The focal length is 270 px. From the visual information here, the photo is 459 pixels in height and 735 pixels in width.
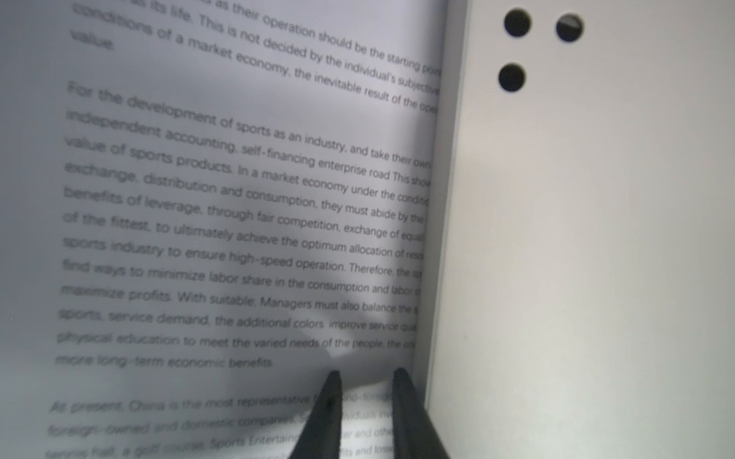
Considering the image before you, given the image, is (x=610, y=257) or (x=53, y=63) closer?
(x=53, y=63)

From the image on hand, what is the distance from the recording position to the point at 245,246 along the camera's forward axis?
0.085 metres

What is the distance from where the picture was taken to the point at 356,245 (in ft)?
0.308

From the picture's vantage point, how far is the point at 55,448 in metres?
0.076

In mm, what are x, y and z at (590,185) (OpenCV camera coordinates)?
(74, -13, 90)

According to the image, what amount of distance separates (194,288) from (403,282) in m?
0.067

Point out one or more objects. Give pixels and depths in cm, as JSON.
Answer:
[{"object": "white sheet", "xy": [230, 198], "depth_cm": 8.4}]

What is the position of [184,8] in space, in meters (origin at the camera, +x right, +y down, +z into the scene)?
(-0.052, -0.059, 0.078)

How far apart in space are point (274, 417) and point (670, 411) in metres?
0.141

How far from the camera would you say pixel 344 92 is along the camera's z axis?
9.0cm

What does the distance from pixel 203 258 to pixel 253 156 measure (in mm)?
33

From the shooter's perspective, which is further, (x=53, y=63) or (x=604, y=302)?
(x=604, y=302)

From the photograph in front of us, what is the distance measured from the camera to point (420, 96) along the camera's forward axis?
0.095m

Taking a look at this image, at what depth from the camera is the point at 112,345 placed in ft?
0.255

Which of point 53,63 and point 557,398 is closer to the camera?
point 53,63

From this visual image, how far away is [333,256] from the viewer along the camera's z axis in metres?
0.092

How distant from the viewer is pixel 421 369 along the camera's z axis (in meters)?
0.093

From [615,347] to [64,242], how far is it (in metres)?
0.174
